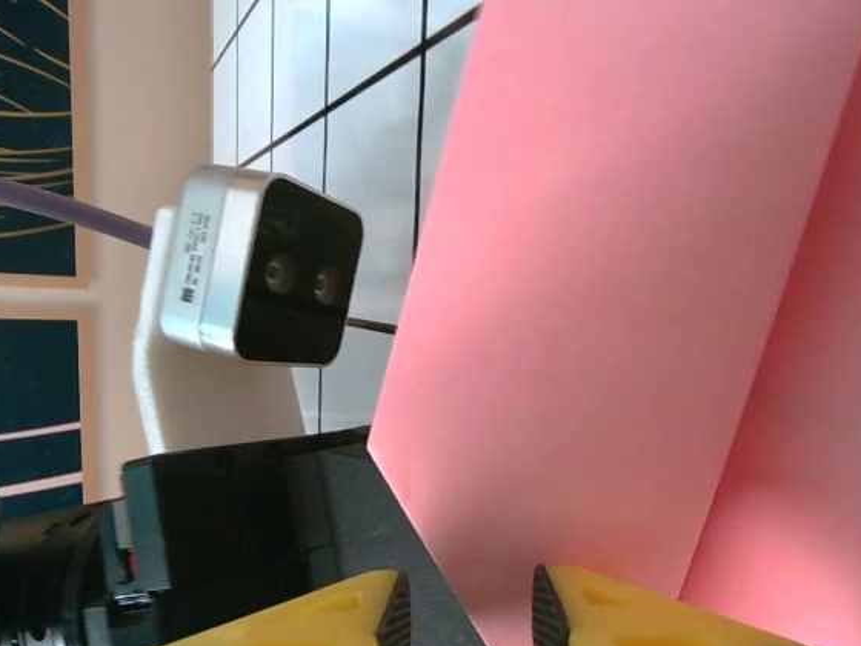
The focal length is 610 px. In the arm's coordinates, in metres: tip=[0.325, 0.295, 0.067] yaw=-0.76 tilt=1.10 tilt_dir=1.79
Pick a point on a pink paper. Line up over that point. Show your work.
Pink paper: pixel (638, 145)
Going straight down, the gripper lands at: (703, 550)
Gap right in the picture ~ 0.018 m (measured in the arm's xy plane; from this camera angle, the point appears left of the landing spot)
Gap up in the picture ~ 0.068 m
Picture right, in the arm's axes = (cos(yaw), sin(yaw)) = (cos(-0.76), sin(-0.76)) = (0.725, -0.689)
Picture up, in the arm's axes = (-sin(yaw), cos(yaw)) = (0.689, 0.725)
Move = gap right * picture right + gap up * picture up = 0.018 * (0.725, -0.689) + 0.068 * (0.689, 0.725) = (0.060, 0.037) m
New position = tip + move = (0.325, 0.295) + (0.060, 0.037) = (0.385, 0.332) m
Distance to move = sqrt(0.060**2 + 0.037**2) = 0.070 m
Lined up before the move (within 0.02 m)? 0.070 >= 0.02, so no
